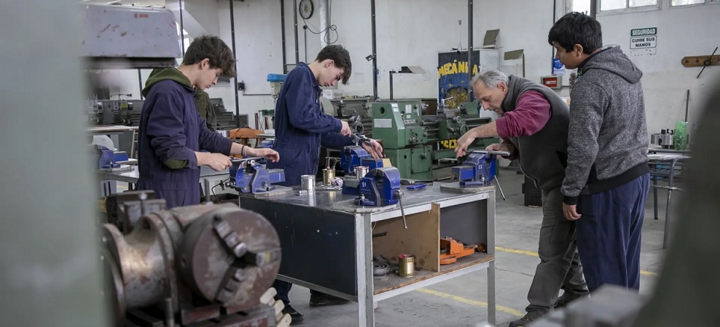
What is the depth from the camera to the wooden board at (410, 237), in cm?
231.1
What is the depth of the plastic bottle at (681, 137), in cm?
447.3
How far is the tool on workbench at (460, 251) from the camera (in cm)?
240.6
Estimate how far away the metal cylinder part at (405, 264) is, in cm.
223.6
